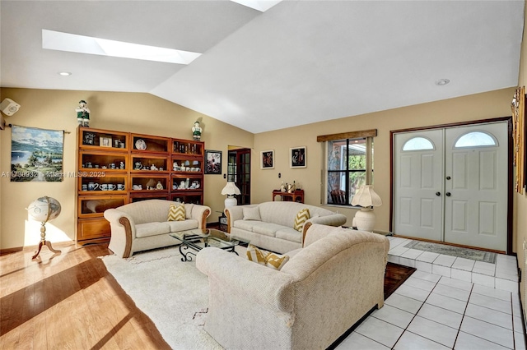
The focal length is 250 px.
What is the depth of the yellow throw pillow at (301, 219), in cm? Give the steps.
Endpoints: (308, 208), (294, 229)
Real size ≈ 40.5 cm
Size in the image = √((308 - 294)² + (229 - 208)²) = 25 px
Depth = focal length · real size / size in the image = 250 · 40.5 / 25 = 405.0 cm
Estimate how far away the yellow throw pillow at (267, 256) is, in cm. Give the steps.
Endpoints: (246, 251), (284, 263)
Real size ≈ 29.7 cm
Size in the image = √((284 - 246)² + (263 - 251)²) = 40 px
Depth = focal length · real size / size in the image = 250 · 29.7 / 40 = 185.6 cm
